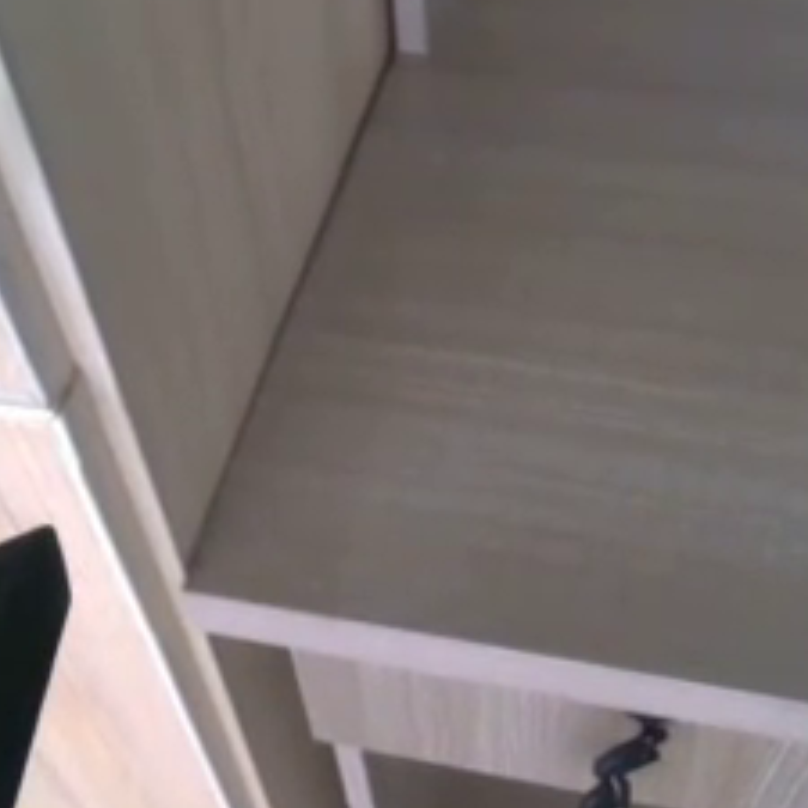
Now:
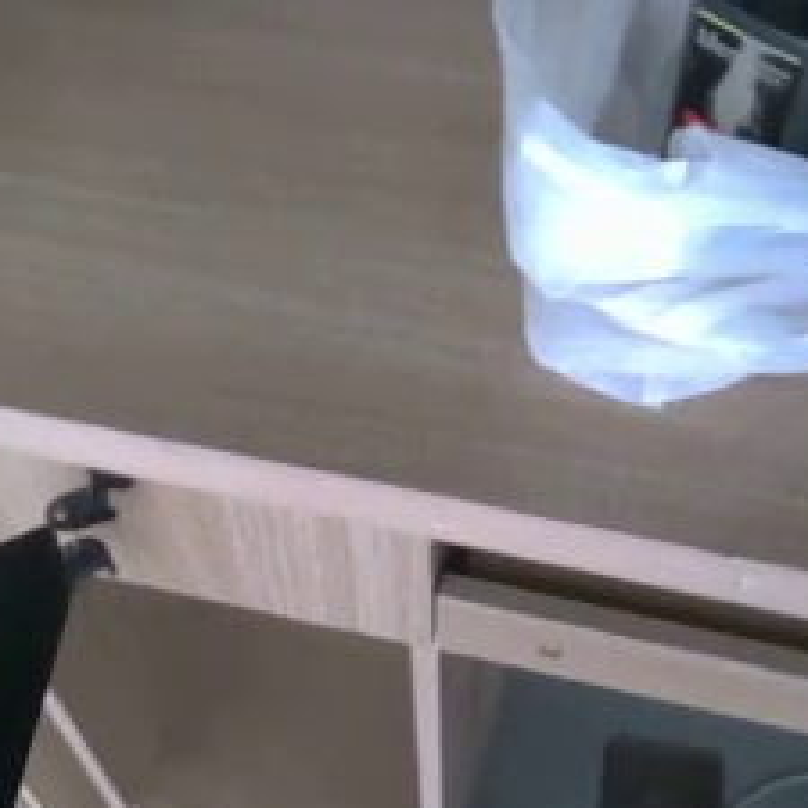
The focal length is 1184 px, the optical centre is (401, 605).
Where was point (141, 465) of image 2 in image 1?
[716, 715]
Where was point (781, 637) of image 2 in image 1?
out of view
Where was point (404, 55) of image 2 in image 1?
out of view
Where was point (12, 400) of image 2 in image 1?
[570, 646]
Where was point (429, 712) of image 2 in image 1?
out of view
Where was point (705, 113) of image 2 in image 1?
out of view
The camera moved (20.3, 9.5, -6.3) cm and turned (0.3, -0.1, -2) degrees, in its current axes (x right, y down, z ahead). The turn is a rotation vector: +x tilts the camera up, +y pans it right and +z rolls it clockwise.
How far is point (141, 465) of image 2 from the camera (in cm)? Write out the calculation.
Same point in image 1: (716, 715)
Lens distortion: small
Without the rotation = (716, 715) rotated by (-0.3, 0.1, 2) degrees = (714, 732)
Disparity in x = 714 - 141 = 573 px
Pixels from centre = 714 - 401 = 313 px
Depth = (focal length * move right - pixels from centre * move ahead) / disparity = (1184 * 20.3 - 313 * (-6.3)) / 573 = (24035.2 - (-1971.9)) / 573 = 26007.1 / 573 = 45.4 cm
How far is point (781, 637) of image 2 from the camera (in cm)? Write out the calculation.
Same point in image 1: out of view, so can't triangulate
Depth: about 49.8 cm
